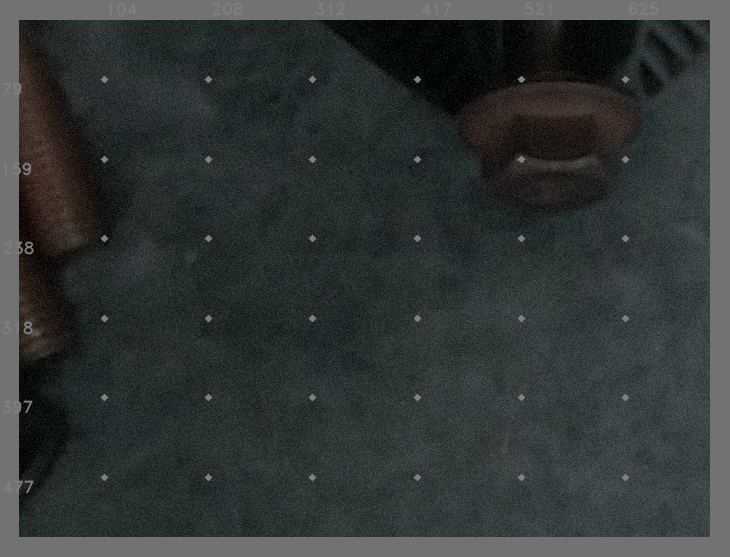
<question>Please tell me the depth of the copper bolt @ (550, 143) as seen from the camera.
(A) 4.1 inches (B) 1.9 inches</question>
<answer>(A)</answer>
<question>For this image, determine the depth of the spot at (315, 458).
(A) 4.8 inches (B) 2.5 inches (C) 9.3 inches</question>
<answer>(A)</answer>
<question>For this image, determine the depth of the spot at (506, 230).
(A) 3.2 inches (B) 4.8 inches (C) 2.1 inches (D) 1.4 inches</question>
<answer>(B)</answer>
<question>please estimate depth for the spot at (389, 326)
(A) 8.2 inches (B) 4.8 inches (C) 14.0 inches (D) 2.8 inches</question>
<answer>(B)</answer>
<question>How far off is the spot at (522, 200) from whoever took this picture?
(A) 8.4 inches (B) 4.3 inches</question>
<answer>(B)</answer>
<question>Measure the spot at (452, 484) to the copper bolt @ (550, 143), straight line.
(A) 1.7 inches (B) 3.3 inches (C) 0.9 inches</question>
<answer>(A)</answer>
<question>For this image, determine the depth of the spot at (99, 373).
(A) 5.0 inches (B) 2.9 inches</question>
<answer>(A)</answer>
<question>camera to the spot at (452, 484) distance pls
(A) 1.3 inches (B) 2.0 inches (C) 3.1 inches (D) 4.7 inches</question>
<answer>(D)</answer>
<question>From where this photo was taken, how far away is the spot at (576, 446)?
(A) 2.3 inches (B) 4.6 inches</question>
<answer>(B)</answer>
